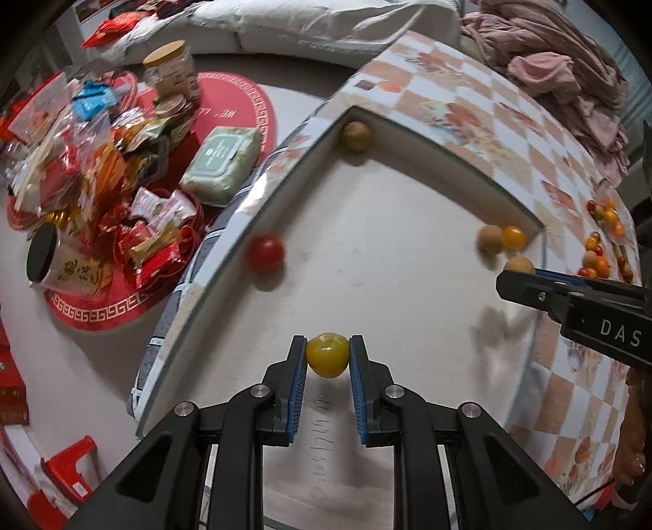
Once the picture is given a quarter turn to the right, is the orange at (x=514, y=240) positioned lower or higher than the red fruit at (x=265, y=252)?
Lower

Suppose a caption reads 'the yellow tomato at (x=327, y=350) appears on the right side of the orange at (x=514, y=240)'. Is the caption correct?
No

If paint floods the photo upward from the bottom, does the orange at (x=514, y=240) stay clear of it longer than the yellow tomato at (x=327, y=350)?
Yes

